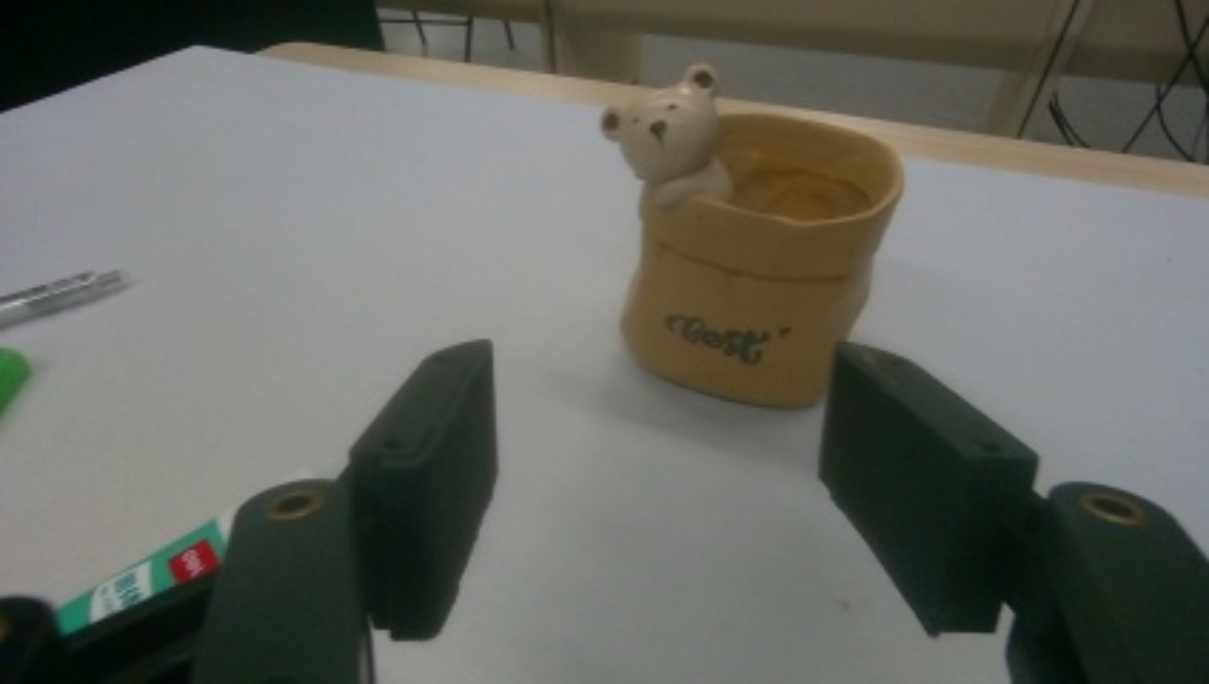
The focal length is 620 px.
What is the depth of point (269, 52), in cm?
60.9
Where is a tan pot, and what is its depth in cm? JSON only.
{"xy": [748, 289], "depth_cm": 18.1}
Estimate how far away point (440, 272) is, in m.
0.29
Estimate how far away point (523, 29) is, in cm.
257.1
